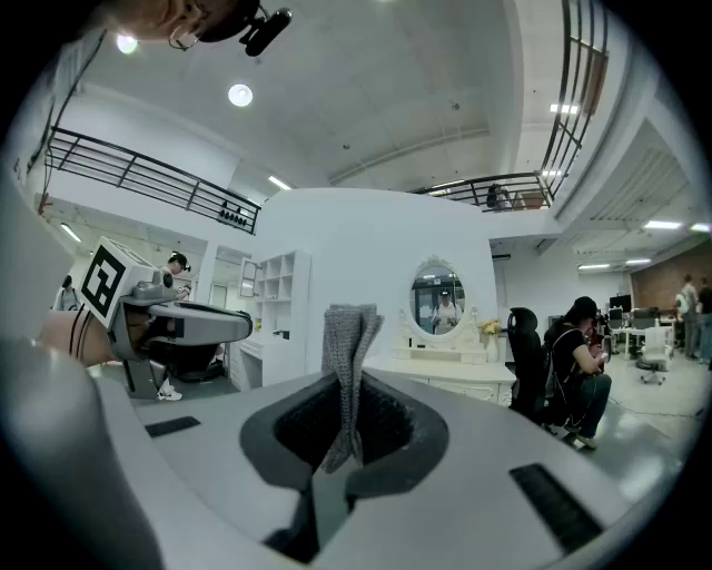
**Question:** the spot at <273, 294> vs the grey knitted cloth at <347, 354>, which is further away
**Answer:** The spot at <273, 294>

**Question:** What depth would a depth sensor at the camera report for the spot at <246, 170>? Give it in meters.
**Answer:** 3.0 m

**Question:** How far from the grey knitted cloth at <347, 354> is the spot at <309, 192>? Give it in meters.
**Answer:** 2.9 m

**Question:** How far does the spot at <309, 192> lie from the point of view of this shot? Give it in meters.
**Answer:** 2.4 m

